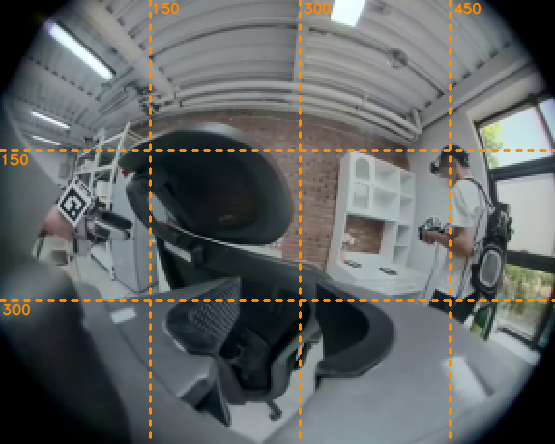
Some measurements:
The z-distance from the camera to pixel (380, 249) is 152 centimetres.
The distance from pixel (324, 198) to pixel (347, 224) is 47 centimetres.
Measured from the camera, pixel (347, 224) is 153 centimetres away.
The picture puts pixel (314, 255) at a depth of 152 centimetres.
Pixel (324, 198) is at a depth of 151 centimetres.
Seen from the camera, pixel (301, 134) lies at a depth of 149 centimetres.
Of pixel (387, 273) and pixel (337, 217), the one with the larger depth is pixel (337, 217).
